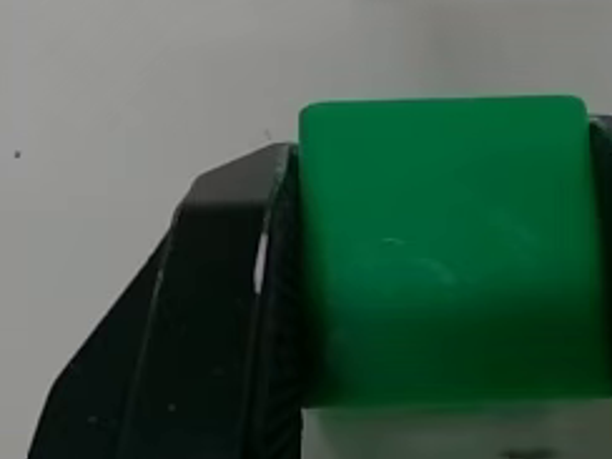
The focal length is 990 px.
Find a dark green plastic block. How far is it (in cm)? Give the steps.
Pixel: (445, 252)
Endpoints: (448, 98), (462, 406)
Span in the image = sqrt((462 - 448)^2 + (406 - 98)^2) = 308 px
True span ≈ 2.7 cm
Depth = focal length * true span / span in the image = 990 * 2.7 / 308 = 8.7 cm
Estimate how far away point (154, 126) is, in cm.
12.3
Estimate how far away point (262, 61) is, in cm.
12.7
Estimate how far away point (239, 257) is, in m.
0.07
